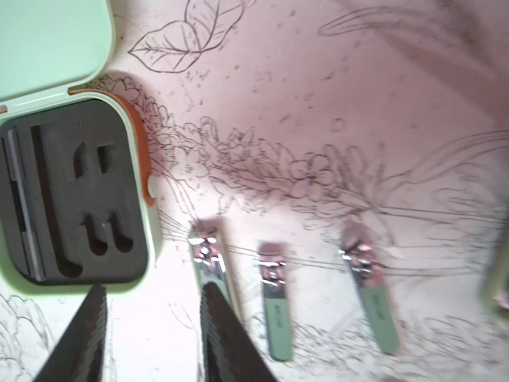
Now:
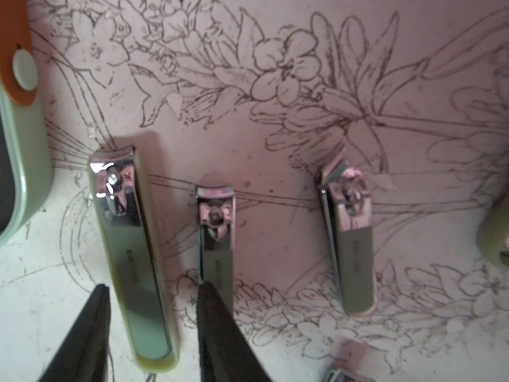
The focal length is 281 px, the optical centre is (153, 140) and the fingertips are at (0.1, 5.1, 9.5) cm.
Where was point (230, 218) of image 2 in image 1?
[283, 276]
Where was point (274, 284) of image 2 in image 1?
[322, 326]
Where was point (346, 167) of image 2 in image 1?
[361, 243]
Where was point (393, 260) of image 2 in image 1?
[413, 311]
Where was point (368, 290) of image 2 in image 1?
[394, 333]
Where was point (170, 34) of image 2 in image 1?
[234, 158]
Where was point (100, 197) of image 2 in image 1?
[197, 261]
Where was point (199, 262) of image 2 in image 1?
[264, 307]
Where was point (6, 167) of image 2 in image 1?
[141, 242]
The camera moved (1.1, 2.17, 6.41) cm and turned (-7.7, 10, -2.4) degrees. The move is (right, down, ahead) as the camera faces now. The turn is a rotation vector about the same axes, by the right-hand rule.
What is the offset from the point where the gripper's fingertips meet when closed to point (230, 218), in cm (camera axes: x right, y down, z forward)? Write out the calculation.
In image 1: (283, 276)
Lens distortion: small, but non-square pixels can throw off triangulation
Estimated depth ~ 8.9 cm
Right of the camera ~ 2.4 cm
Down from the camera ~ 2.3 cm
Offset = (right, down, depth) - fingertips = (2.4, 2.3, 8.9) - (0.1, 5.1, 9.5) = (2.3, -2.8, -0.6) cm
Between the fingers? no
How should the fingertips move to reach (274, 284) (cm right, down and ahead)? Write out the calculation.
In image 1: (322, 326)
Lens distortion: small
With the camera's turn undone = (322, 326) rotated by (7.7, -10, 2.4) degrees = (246, 269)
Shift in x = 246 - 274 = -28 px
Pixels from centre = 246 - 153 = 93 px
Depth = (focal length * move right - pixels from centre * move ahead) / shift = (281 * 1.1 - 93 * 6.41) / (-28) = (309.1 - 596.13) / (-28) = -287.03 / (-28) = 10.3 cm
Right of the camera ~ 4.4 cm
Down from the camera ~ 4.9 cm
Offset = (right, down, depth) - fingertips = (4.4, 4.9, 10.3) - (0.1, 5.1, 9.5) = (4.3, -0.2, 0.8) cm
Between the fingers? maybe
